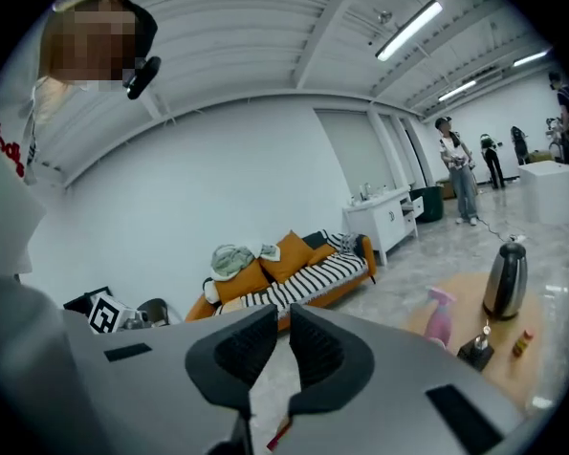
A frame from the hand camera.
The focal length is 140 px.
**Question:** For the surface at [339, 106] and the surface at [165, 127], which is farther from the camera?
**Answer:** The surface at [339, 106].

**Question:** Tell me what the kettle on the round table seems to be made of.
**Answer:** Shiny metal with dark plastic

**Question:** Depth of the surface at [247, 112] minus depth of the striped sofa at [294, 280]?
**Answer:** 0.40 metres.

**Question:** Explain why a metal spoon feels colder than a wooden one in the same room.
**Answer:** Metal conducts heat away from your hand faster than wood does.

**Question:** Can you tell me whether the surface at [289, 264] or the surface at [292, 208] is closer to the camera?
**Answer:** The surface at [289, 264].

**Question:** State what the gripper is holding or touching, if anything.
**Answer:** Nothing, as far as can be seen

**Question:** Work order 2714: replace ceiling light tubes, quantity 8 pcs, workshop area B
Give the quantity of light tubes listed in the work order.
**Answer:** 8 pcs

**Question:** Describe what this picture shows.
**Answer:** A tilted wide-angle view from a gripper shows a white-walled room with an orange sofa, a white cabinet, a small table with a kettle, and several people in the background.

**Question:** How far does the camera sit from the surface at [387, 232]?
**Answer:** 1.72 metres.

